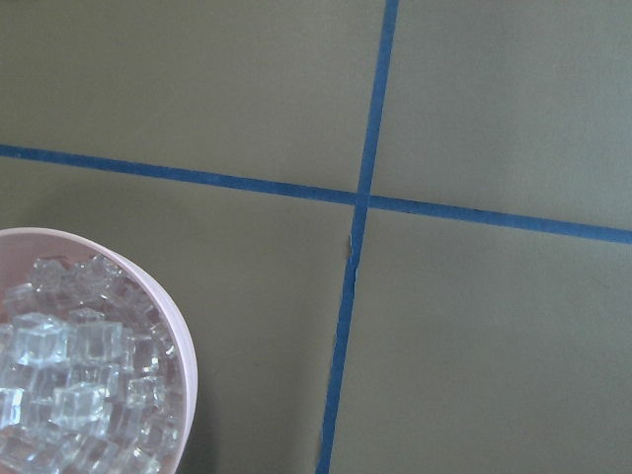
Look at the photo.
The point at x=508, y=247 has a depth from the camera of 34.8 centimetres.
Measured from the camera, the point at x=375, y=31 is 36.6 centimetres away.
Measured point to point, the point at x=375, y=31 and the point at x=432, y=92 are 6.7 centimetres apart.
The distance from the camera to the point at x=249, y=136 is 36.9 centimetres.
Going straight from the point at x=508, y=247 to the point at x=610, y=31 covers 18.6 centimetres.
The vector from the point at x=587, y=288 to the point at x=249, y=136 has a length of 28.5 centimetres.
